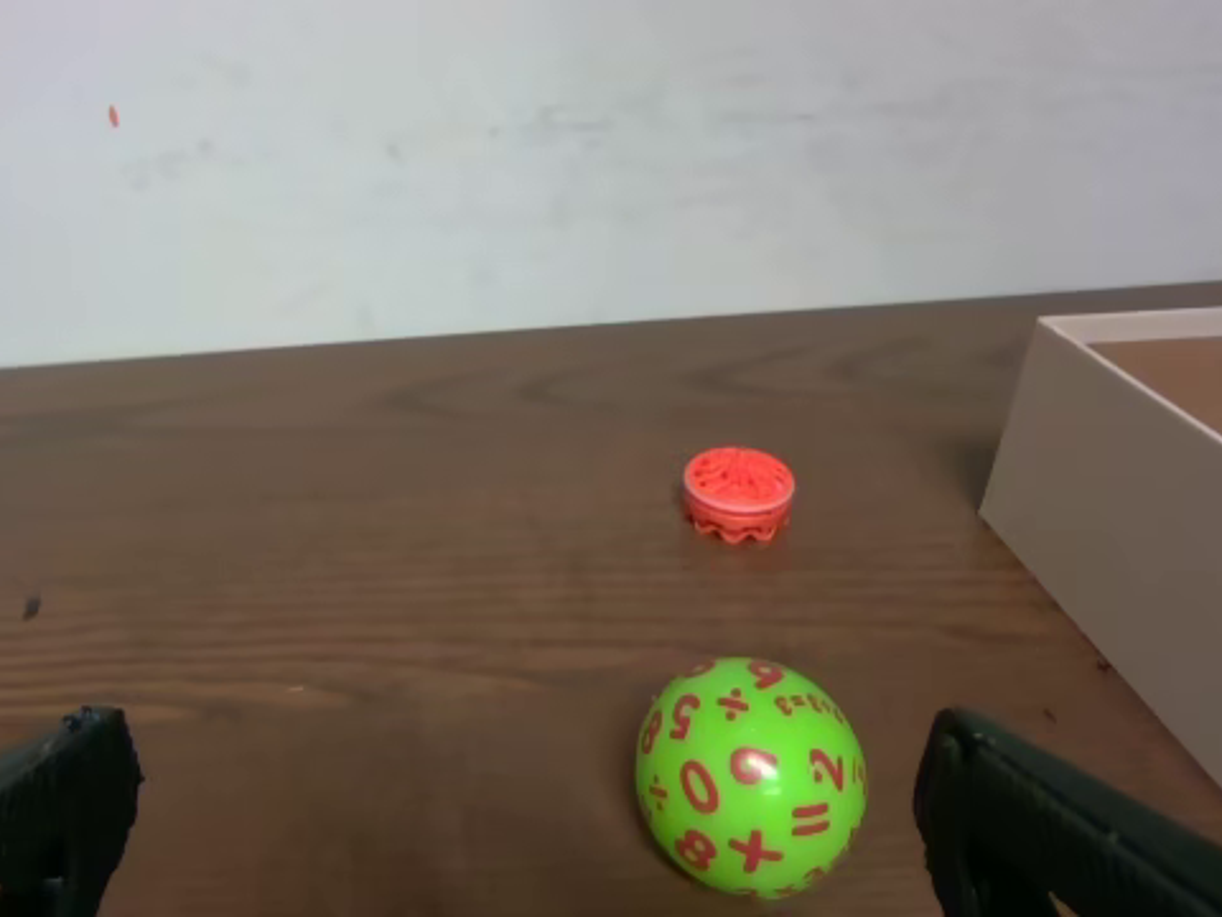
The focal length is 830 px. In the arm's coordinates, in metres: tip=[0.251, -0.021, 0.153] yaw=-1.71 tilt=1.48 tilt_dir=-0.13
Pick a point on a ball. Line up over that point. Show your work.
Ball: at (749, 775)
Going straight down, the gripper lands: below the picture
Error right in the picture ~ 0.058 m
Error up in the picture ~ 0.077 m
Picture right, in the arm's axes = (cos(yaw), sin(yaw)) = (cos(-1.71), sin(-1.71)) = (-0.139, -0.990)
Picture up, in the arm's axes = (-sin(yaw), cos(yaw)) = (0.990, -0.139)
Move = error right * picture right + error up * picture up = 0.058 * (-0.139, -0.990) + 0.077 * (0.990, -0.139) = (0.068, -0.068) m
New position = tip + move = (0.251, -0.021) + (0.068, -0.068) = (0.319, -0.089) m
Length of the move = sqrt(0.068**2 + (-0.068)**2) = 0.096 m
Lined up before the move (within 0.02 m)? 0.096 >= 0.02, so no
